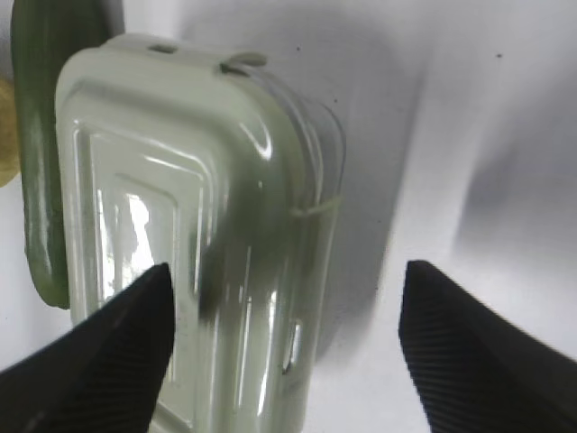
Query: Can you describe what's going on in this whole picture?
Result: A pale green, rounded box-like container sits on a light, plain surface, with a long dark green object beside it on the left and part of a yellowish-brown thing at the left edge. Two dark, blurry gripper fingers reach in from the bottom, one of them in front of the container. The right side of the surface is empty apart from a soft shadow.
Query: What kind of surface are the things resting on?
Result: A plain, pale grey-white surface.
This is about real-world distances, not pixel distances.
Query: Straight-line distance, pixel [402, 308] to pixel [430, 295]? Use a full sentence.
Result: The direct distance between pixel [402, 308] and pixel [430, 295] works out to 0.021 m.
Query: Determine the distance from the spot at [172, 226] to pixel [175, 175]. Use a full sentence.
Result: From the spot at [172, 226] to pixel [175, 175] it is 0.016 m.
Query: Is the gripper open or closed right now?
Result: The gripper is open, with a gap between its two dark fingers.
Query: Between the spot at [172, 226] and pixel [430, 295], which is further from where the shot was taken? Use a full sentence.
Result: Out of pixel [430, 295] and the spot at [172, 226], the one further from the camera is the spot at [172, 226].
